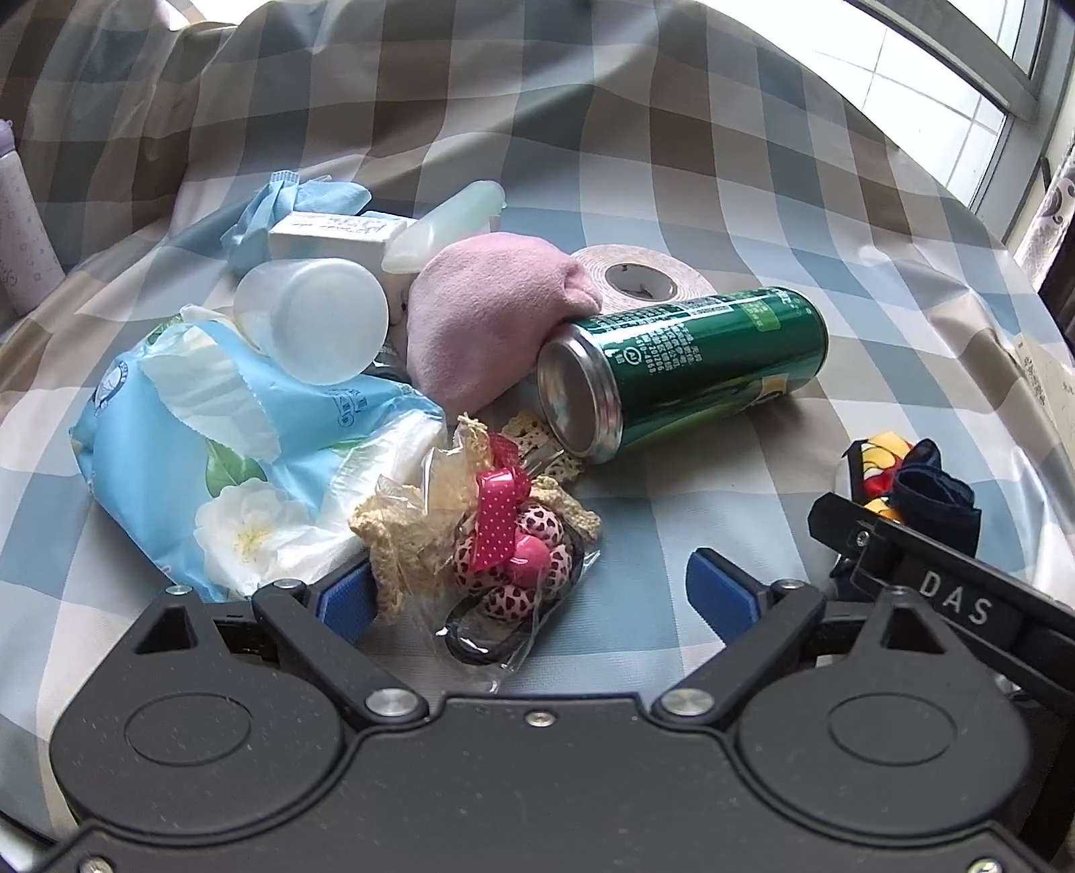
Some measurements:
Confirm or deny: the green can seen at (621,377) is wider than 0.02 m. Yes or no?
Yes
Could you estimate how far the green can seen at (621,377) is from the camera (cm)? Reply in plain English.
The green can seen at (621,377) is at a depth of 16.7 cm.
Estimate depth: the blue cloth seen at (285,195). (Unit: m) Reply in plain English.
The range from the camera to the blue cloth seen at (285,195) is 0.256 m.
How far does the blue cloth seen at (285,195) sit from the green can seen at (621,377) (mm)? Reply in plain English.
A string stretched from the green can seen at (621,377) to the blue cloth seen at (285,195) would measure 244 mm.
